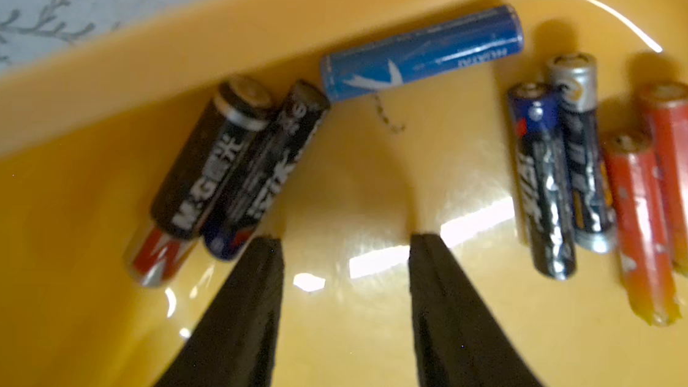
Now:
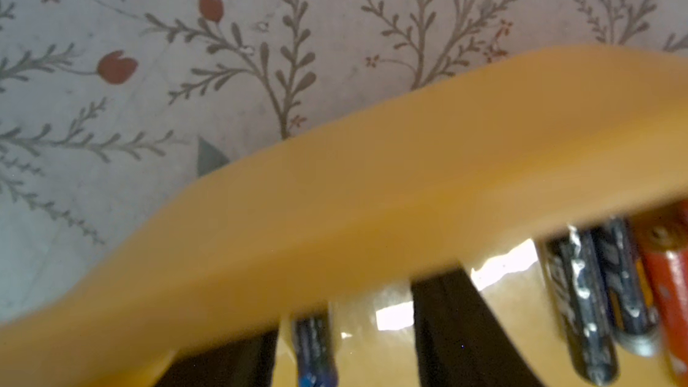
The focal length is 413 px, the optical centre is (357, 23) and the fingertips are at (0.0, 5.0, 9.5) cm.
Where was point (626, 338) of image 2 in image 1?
[585, 236]
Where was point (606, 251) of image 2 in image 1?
[574, 152]
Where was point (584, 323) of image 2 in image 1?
[549, 219]
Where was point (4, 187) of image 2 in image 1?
out of view
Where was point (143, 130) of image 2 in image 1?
[119, 21]
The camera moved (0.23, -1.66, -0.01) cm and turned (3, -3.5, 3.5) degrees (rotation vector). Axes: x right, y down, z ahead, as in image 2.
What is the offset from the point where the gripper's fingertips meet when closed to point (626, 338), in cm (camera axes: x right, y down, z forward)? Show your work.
In image 1: (585, 236)
Lens distortion: small
Without the rotation = (585, 236) rotated by (-3, 3.5, -3.5) degrees = (641, 257)
Shift in y = 257 - 338 = -81 px
Pixels from centre = 257 - 23 = 234 px
Depth = (focal length * move down - pixels from centre * move ahead) / shift = (413 * (-1.66) - 234 * (-0.01)) / (-81) = (-685.58 - (-2.34)) / (-81) = -683.24 / (-81) = 8.4 cm
Right of the camera ≈ 5.6 cm
Down from the camera ≈ 6.1 cm
Offset = (right, down, depth) - fingertips = (5.6, 6.1, 8.4) - (0.0, 5.0, 9.5) = (5.6, 1.1, -1.1) cm
Would closing now pinch that exact spot? no
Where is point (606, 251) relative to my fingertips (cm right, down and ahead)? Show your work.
In image 1: (574, 152)
Lens distortion: small
Without the rotation = (574, 152) rotated by (-3, 3.5, -3.5) degrees = (620, 166)
Shift in y = 166 - 251 = -85 px
Pixels from centre = 166 - 23 = 143 px
Depth = (focal length * move down - pixels from centre * move ahead) / shift = (413 * (-1.66) - 143 * (-0.01)) / (-85) = (-685.58 - (-1.43)) / (-85) = -684.15 / (-85) = 8.0 cm
Right of the camera ≈ 4.9 cm
Down from the camera ≈ 4.2 cm
Offset = (right, down, depth) - fingertips = (4.9, 4.2, 8.0) - (0.0, 5.0, 9.5) = (4.9, -0.8, -1.5) cm
Would closing now pinch that exact spot? maybe
